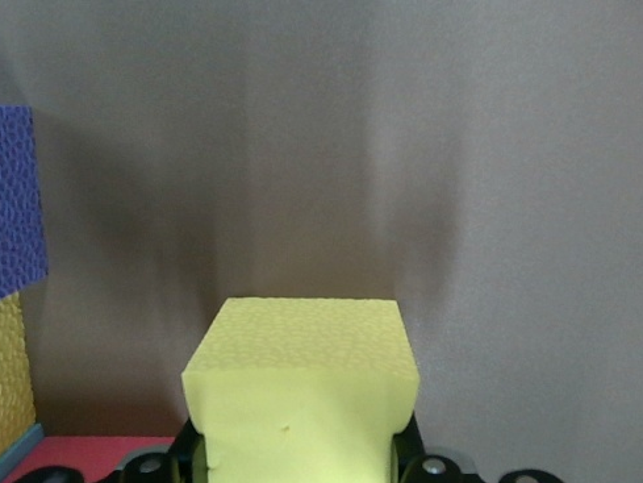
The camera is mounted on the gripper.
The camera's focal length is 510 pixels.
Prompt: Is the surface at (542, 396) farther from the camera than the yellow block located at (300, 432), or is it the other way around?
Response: The surface at (542, 396)

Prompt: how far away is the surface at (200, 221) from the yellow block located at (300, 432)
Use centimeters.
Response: 8.3 cm

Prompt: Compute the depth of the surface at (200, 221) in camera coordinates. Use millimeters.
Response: 180 mm

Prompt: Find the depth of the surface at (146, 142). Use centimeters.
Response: 17.5 cm

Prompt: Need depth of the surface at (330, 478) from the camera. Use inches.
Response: 5.3 in

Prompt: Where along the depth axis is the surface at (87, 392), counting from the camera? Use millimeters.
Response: 197 mm

